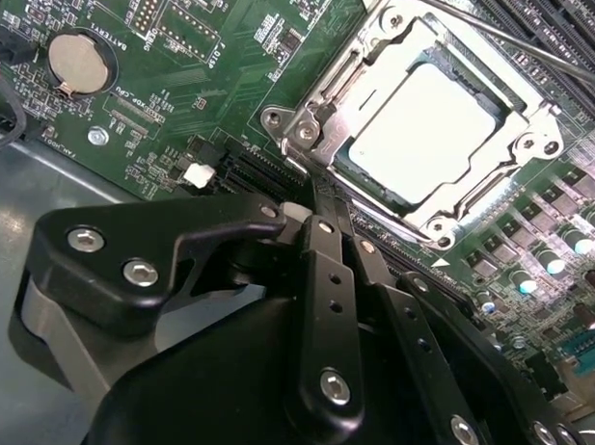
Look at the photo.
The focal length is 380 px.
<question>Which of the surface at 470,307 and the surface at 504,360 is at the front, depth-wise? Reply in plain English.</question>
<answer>Looking at the surface at 470,307 and the surface at 504,360, the camera sits closer to the surface at 504,360.</answer>
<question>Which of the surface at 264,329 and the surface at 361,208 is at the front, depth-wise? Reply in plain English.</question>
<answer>Looking at the surface at 264,329 and the surface at 361,208, the camera sits closer to the surface at 264,329.</answer>
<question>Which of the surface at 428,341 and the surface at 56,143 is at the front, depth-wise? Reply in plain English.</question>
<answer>Looking at the surface at 428,341 and the surface at 56,143, the camera sits closer to the surface at 428,341.</answer>
